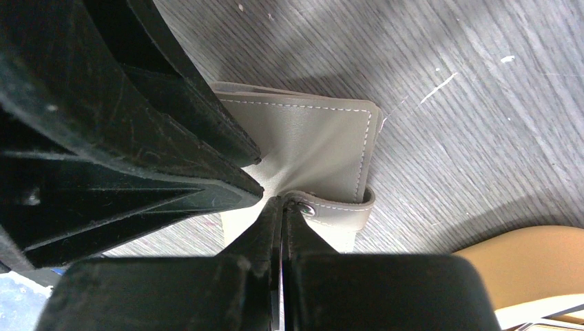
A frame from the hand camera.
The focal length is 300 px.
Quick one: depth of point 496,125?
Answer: approximately 12.7 cm
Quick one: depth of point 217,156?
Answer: approximately 9.3 cm
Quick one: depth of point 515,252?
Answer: approximately 14.3 cm
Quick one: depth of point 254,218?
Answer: approximately 16.5 cm
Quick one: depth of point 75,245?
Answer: approximately 9.4 cm
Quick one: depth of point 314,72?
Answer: approximately 12.6 cm
